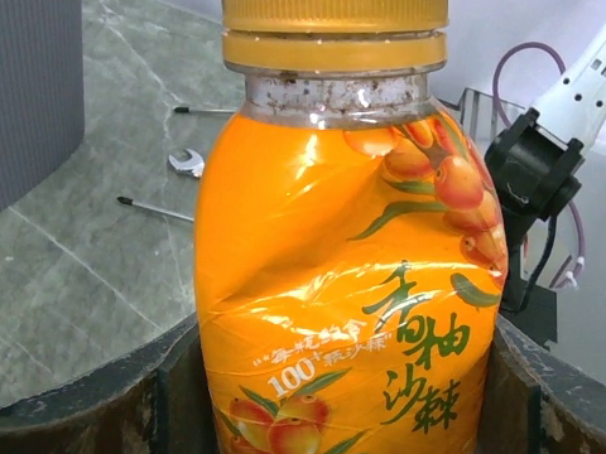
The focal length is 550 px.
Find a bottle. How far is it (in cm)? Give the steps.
Position in the image: (351, 242)
Edge pixels: (196, 243), (504, 243)
Span in pixels = 504 - 196 = 308 px
True span ~ 5.5 cm
Depth = focal length * true span / span in pixels = 550 * 5.5 / 308 = 9.8 cm
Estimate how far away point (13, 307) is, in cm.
40.0
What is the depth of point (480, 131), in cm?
73.2
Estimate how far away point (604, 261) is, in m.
0.634
